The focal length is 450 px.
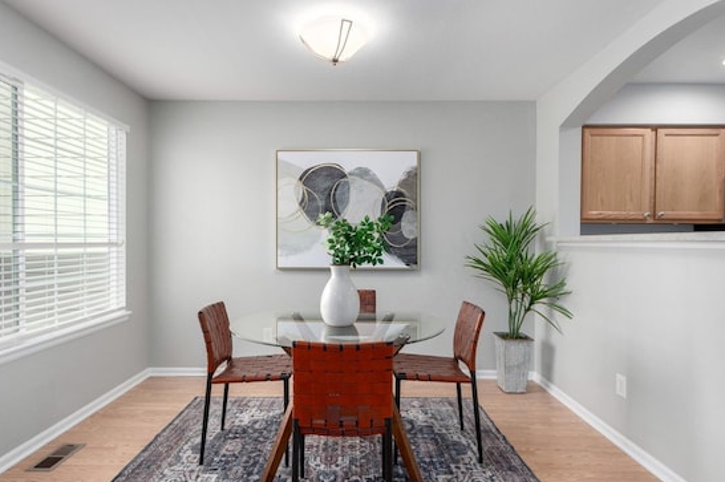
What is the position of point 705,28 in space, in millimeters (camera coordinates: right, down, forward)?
(2094, -1300, 2801)

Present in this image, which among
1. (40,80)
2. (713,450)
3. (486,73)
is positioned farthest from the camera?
(486,73)

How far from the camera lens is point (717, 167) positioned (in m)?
3.87

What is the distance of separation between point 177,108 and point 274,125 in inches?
35.1

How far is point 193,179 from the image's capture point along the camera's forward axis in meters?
3.99

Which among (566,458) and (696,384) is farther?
(566,458)

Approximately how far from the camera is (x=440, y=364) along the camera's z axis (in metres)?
2.73

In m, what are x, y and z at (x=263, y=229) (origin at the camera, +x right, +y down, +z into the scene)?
(-0.90, -0.11, 4.02)

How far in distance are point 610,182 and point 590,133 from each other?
447 mm

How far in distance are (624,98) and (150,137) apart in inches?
164

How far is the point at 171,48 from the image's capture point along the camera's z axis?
9.42ft

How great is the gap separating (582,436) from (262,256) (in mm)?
2795

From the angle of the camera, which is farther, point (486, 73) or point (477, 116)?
point (477, 116)

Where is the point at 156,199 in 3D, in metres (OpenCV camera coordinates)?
(-1.88, -0.38, 3.99)

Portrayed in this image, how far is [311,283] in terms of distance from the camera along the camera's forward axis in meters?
4.03

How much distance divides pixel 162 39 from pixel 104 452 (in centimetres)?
251

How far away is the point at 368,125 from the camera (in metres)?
4.04

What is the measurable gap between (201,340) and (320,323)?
1877mm

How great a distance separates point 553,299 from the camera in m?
3.70

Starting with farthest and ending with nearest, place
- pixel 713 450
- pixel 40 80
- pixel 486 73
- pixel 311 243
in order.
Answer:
1. pixel 311 243
2. pixel 486 73
3. pixel 40 80
4. pixel 713 450

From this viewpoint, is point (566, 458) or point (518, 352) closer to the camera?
point (566, 458)

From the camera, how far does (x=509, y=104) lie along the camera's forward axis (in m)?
4.08

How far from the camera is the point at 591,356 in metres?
3.16
